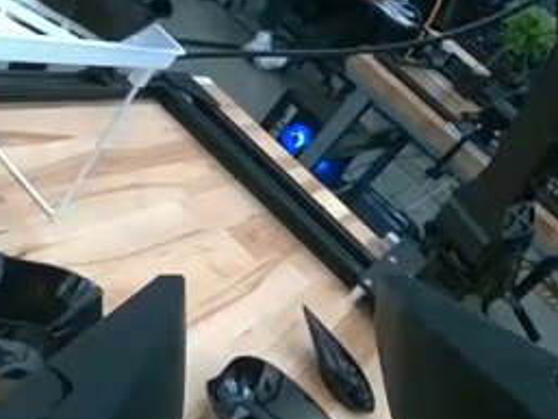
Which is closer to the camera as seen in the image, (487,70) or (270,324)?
(270,324)

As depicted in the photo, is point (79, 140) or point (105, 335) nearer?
point (105, 335)

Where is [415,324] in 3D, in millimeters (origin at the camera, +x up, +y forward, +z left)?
(-15, 91, -17)

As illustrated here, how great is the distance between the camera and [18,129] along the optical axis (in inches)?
22.22

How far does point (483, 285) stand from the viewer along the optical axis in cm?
72.4

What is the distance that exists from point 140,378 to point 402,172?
3447 millimetres

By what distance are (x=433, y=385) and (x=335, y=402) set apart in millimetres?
492

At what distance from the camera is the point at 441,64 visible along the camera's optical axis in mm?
2565

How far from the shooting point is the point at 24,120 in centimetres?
58.1

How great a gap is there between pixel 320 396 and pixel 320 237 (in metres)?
0.233

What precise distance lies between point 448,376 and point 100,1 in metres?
0.351

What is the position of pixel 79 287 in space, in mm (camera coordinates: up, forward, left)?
(-44, 391, 113)

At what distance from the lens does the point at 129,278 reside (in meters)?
0.507

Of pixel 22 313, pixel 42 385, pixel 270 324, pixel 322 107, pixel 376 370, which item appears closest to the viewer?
pixel 42 385

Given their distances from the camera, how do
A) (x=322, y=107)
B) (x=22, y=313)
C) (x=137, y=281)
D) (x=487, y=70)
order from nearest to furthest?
(x=22, y=313)
(x=137, y=281)
(x=487, y=70)
(x=322, y=107)

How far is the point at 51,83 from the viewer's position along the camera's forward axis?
25.28 inches

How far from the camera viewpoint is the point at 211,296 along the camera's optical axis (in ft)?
1.840

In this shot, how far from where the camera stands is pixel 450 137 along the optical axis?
1921mm

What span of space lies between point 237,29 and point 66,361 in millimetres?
4742

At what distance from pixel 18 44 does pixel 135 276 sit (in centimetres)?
23.0

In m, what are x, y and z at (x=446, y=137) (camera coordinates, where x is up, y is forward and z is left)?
(0.193, 1.922, -0.443)

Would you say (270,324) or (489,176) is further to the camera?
(489,176)

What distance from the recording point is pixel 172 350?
8.8 cm
